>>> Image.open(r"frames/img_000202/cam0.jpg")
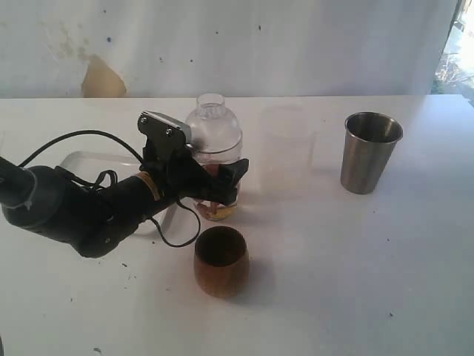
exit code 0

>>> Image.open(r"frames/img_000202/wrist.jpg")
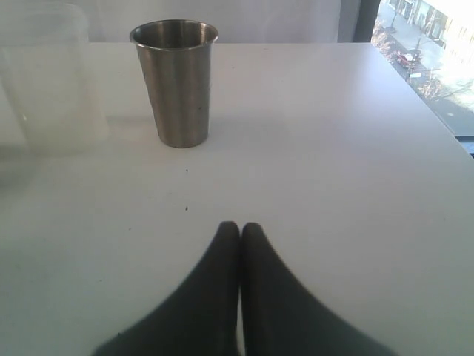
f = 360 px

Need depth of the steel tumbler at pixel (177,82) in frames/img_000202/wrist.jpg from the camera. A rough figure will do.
37 cm
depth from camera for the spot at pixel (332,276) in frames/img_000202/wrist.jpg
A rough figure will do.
29 cm
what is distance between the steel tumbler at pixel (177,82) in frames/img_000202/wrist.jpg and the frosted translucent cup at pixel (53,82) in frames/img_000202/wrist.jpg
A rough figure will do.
12 cm
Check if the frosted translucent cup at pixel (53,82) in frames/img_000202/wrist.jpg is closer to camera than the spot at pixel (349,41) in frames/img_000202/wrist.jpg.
yes
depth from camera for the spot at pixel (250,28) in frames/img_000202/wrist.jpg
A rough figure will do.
74 cm
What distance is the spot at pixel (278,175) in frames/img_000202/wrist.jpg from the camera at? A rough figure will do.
39 cm
